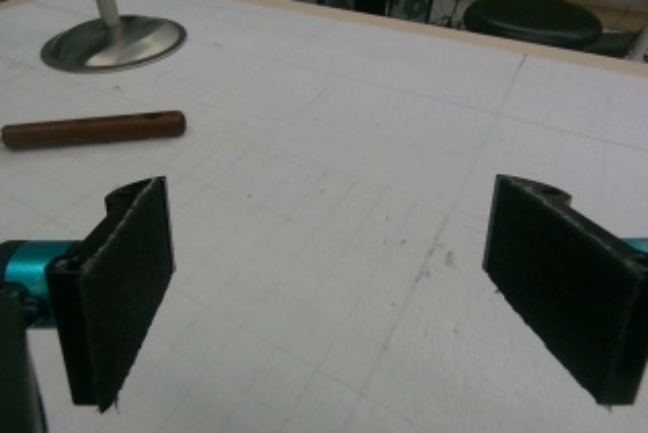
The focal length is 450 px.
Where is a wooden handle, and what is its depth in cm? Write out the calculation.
Position in the image: (160, 124)
Opposite edges: (3, 138), (185, 122)
Apparent span = √((185 − 3)² + (138 − 122)²) = 183 px
Physical span ≈ 12.4 cm
Depth = focal length × physical span ÷ apparent span = 450 × 12.4 ÷ 183 = 30.5 cm
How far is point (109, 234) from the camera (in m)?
0.074
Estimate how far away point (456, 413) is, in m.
0.170
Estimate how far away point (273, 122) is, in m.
0.335
